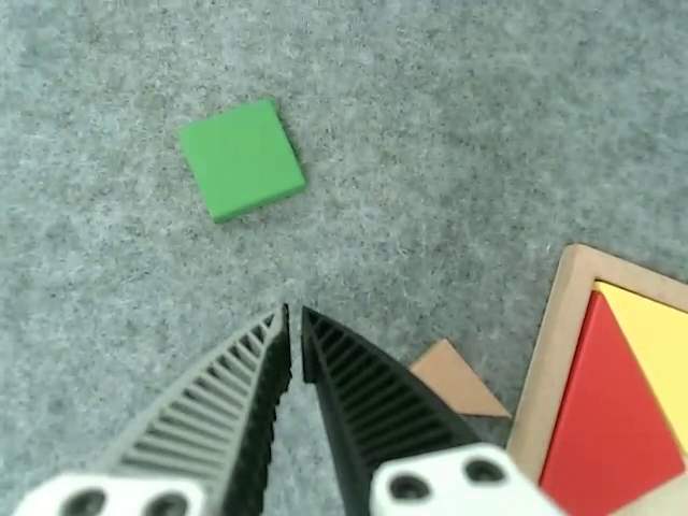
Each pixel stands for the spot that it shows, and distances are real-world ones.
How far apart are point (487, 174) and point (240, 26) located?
4.36 inches

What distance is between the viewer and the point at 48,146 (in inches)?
7.07

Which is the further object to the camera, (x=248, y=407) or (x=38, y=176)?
(x=38, y=176)

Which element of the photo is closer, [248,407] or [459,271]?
[248,407]

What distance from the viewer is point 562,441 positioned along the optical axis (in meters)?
0.159

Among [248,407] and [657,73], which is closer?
[248,407]

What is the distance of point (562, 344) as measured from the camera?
0.549 feet

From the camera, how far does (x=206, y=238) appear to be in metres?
0.175

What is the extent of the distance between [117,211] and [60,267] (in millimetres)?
27

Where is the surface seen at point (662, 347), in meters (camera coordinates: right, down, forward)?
(0.111, 0.031, 0.166)

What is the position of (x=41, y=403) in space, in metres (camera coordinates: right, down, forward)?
(-0.099, 0.049, 0.164)

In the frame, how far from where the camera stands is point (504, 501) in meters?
0.069

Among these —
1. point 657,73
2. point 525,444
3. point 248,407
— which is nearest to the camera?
point 248,407

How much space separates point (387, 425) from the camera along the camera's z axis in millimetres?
87

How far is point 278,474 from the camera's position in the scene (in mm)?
164

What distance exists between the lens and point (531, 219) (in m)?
0.183

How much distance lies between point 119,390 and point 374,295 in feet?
0.305

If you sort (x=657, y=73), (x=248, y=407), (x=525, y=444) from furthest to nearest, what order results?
(x=657, y=73)
(x=525, y=444)
(x=248, y=407)

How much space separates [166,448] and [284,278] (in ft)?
0.314

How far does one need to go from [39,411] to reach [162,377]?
4.2 cm

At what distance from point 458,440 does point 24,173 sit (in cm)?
17.5

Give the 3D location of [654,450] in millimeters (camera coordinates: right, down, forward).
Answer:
(105, 64, 161)

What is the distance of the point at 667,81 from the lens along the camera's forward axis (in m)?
0.198
